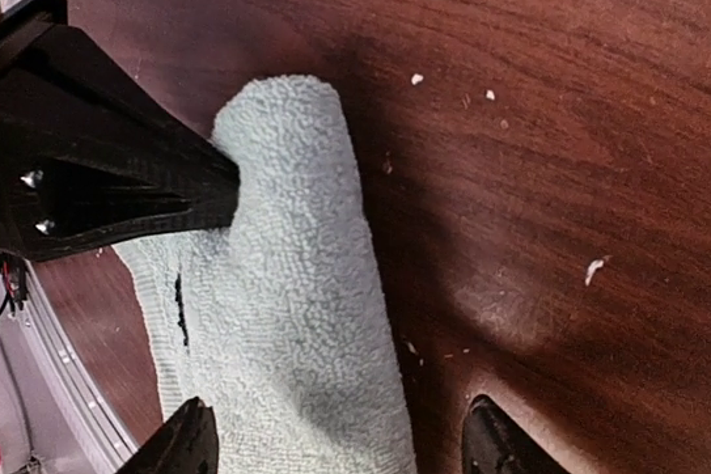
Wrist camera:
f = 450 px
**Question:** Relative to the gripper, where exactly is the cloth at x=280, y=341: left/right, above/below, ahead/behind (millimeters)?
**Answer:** 14 mm to the left, 8 mm up and 19 mm forward in the hand's frame.

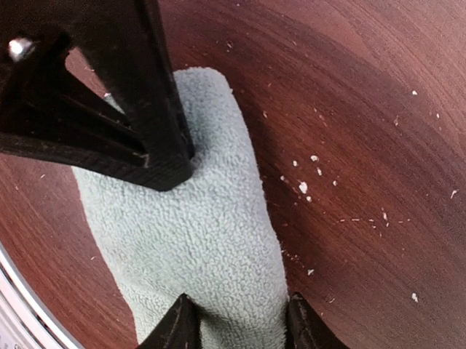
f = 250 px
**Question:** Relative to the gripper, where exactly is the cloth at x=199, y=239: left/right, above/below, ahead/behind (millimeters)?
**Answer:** 14 mm to the left, 33 mm up and 4 mm forward in the hand's frame.

